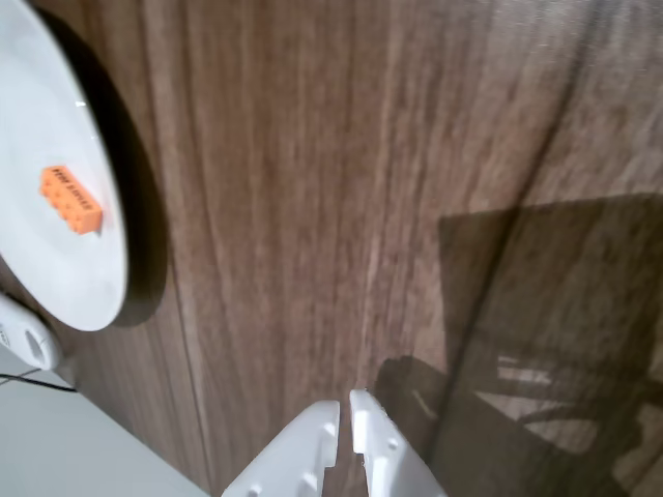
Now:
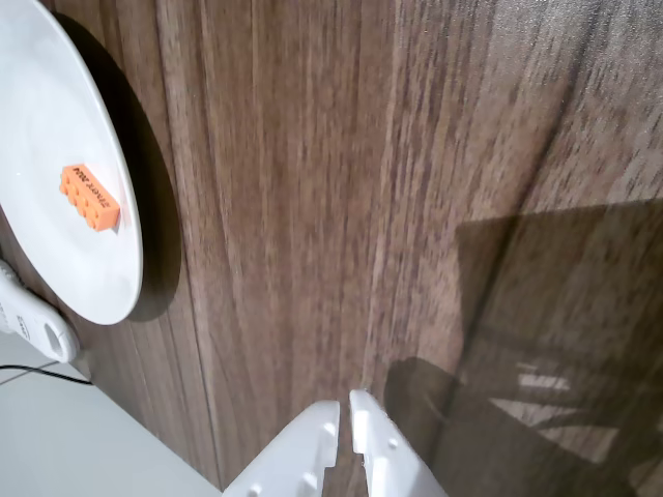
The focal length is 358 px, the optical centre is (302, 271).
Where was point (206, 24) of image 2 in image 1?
[193, 19]
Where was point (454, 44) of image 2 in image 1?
[450, 40]
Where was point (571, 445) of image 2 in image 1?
[569, 445]
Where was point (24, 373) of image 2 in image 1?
[5, 381]
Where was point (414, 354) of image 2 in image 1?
[410, 356]
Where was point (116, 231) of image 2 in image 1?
[99, 234]
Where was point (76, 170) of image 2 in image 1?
[55, 171]
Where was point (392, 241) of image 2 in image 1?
[387, 242]
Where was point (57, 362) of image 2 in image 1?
[39, 370]
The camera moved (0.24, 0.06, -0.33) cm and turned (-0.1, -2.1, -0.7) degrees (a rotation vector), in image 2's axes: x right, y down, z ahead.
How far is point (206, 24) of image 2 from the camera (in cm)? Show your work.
In image 1: (193, 19)
Lens distortion: small
Corrected for the turn = (193, 19) rotated by (0.1, 2.1, 0.7) degrees = (210, 19)
Shift in y = 19 - 24 = -5 px, too small to triangulate
Estimated depth ≈ 13.6 cm
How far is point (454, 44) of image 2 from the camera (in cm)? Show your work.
In image 1: (450, 40)
Lens distortion: small
Corrected for the turn = (450, 40) rotated by (0.1, 2.1, 0.7) degrees = (469, 37)
Shift in x = 469 - 454 = 15 px
Pixels from centre = 469 - 302 = 167 px
Depth = (focal length * move right - pixels from centre * move ahead) / shift = (358 * 0.24 - 167 * (-0.33)) / 15 = (85.92 - (-55.11)) / 15 = 141.03 / 15 = 9.4 cm
